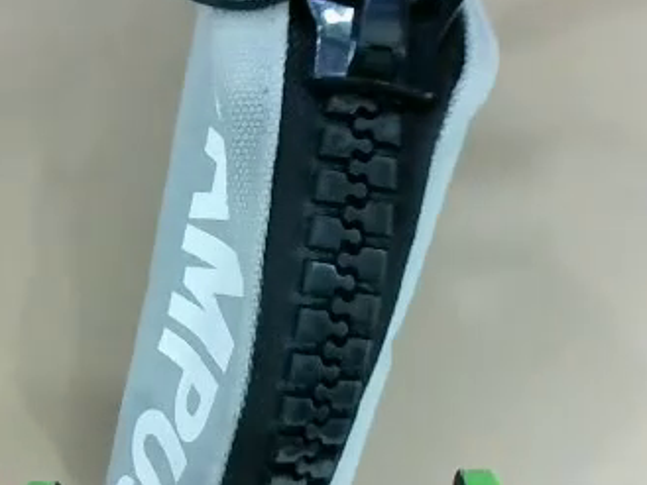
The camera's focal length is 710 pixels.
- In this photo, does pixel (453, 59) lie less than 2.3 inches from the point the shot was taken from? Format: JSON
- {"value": false}
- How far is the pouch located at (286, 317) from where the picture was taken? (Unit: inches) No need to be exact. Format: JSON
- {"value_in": 5}
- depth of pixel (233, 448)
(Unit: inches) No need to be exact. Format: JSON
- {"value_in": 5}
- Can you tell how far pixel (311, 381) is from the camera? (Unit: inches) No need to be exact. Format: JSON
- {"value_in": 5}
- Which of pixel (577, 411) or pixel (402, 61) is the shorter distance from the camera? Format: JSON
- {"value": "pixel (402, 61)"}
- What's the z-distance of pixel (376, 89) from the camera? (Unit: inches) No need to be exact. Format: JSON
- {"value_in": 5}
